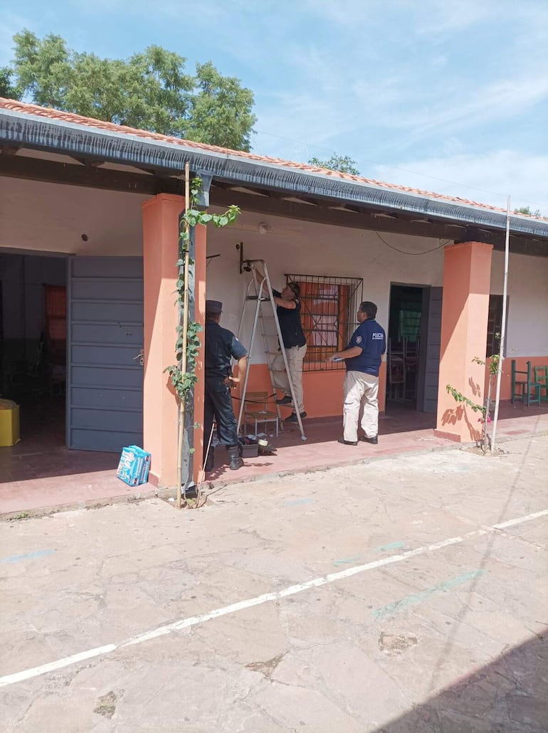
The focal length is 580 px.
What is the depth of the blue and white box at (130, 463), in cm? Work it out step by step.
Edges: (132, 445), (132, 487)
Real size ≈ 39.3 cm
Size in the image = 487 - 445 = 42 px
Depth = focal length · real size / size in the image = 580 · 39.3 / 42 = 542.7 cm
